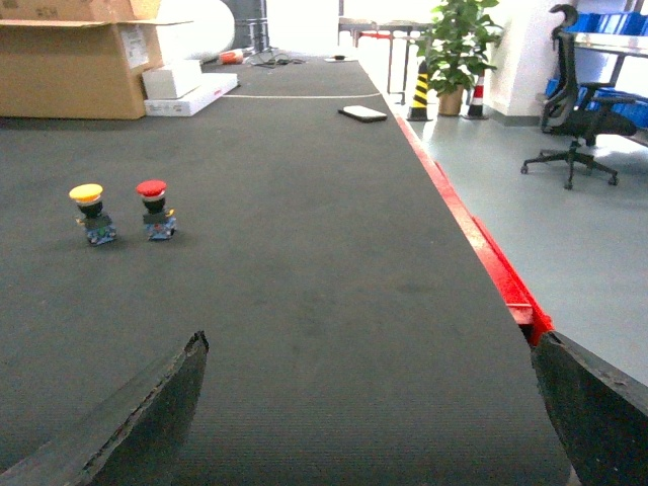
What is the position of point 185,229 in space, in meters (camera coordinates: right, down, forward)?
(-0.218, -0.033, 0.615)

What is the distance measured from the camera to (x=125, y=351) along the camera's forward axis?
15.74 inches

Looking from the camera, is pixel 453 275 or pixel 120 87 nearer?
pixel 453 275

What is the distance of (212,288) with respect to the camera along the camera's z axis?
0.49 m

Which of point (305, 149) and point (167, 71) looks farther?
point (167, 71)

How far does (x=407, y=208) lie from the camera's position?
0.70 meters

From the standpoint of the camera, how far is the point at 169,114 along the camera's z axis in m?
1.23

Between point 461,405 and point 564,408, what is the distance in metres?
0.29

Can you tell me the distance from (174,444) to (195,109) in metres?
1.34

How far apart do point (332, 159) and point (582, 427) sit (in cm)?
86.3

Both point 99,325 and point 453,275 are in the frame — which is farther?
point 453,275

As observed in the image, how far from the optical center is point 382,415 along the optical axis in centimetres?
34.8

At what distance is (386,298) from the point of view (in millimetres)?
476

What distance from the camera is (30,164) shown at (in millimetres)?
867

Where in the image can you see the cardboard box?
[70, 56]

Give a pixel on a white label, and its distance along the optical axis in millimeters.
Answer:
(132, 44), 1148 millimeters

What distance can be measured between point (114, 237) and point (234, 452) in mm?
389

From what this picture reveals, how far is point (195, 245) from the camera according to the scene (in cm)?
57.3

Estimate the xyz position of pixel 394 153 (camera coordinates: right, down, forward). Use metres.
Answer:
(0.151, -0.229, 0.949)
